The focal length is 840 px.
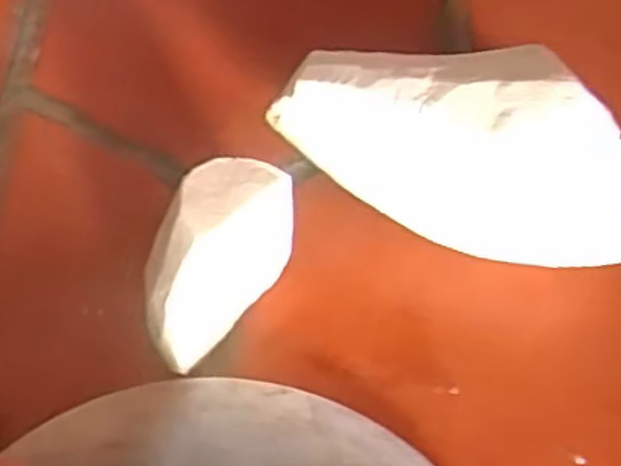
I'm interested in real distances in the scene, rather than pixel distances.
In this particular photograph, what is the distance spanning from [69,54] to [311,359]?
0.874 ft

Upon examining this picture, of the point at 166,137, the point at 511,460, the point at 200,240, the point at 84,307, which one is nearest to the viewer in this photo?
the point at 200,240

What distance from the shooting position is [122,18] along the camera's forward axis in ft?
1.852

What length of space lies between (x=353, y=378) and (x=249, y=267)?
8.1 centimetres

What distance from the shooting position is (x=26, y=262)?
1.570 ft

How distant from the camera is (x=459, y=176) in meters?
0.421

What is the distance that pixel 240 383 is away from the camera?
16.92 inches

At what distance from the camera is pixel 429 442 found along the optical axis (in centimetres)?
43.0

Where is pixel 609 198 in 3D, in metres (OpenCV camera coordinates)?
(0.142, -0.016, 0.403)

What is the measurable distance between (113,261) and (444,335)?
18.9cm

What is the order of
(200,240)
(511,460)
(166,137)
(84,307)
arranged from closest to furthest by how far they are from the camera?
(200,240)
(511,460)
(84,307)
(166,137)

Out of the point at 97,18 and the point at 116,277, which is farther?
the point at 97,18

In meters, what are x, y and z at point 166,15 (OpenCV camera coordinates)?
(-0.098, -0.148, 0.567)

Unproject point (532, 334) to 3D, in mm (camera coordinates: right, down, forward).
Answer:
(118, 54, 450)

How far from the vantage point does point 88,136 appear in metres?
0.516

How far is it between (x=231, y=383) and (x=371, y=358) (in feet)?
0.248

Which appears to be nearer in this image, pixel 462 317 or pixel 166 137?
pixel 462 317

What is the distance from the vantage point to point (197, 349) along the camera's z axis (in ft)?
1.432

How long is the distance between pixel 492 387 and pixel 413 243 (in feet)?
0.299

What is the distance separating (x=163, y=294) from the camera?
399 mm

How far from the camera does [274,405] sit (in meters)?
0.424

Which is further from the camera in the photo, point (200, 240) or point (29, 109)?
point (29, 109)

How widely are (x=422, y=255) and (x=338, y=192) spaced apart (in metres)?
0.062
